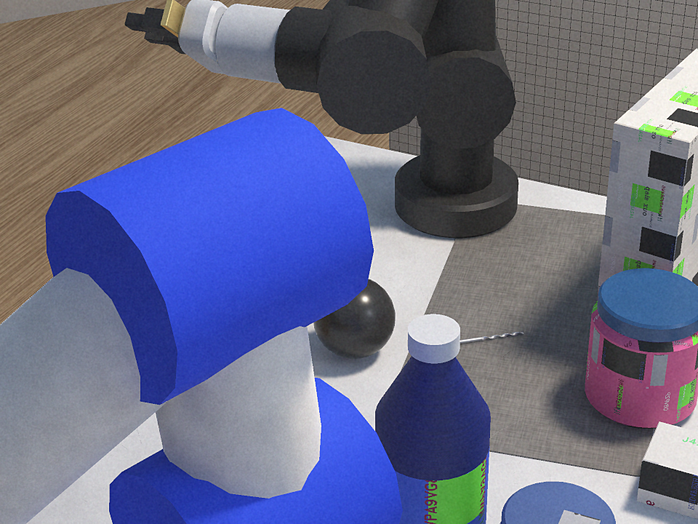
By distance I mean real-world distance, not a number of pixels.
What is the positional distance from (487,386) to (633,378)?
0.126 metres

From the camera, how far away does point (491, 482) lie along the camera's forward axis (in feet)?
3.081

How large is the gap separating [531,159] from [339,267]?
44.39 inches

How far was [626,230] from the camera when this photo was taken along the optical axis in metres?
1.007

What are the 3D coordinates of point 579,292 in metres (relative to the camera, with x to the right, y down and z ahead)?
(0.201, 0.027, 1.136)

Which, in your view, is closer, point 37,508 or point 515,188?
point 37,508

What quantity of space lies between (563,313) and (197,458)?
58.2 cm

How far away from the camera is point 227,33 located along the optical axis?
107.8 cm

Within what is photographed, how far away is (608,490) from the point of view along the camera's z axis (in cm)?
93.0

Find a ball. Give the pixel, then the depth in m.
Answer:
(359, 324), 1.024 m

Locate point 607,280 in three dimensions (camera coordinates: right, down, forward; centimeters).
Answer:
(19.4, 1.4, 98.0)

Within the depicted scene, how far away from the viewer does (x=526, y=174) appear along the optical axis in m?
1.672

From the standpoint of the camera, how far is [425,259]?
3.899 ft

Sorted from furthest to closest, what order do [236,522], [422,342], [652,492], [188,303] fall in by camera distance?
1. [652,492]
2. [422,342]
3. [236,522]
4. [188,303]

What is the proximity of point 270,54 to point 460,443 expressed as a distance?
434mm

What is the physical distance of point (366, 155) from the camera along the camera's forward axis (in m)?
1.358

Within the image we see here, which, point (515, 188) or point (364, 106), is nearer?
point (364, 106)

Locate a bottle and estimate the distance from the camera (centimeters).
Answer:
(436, 429), 74.9 centimeters

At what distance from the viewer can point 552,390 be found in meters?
1.024
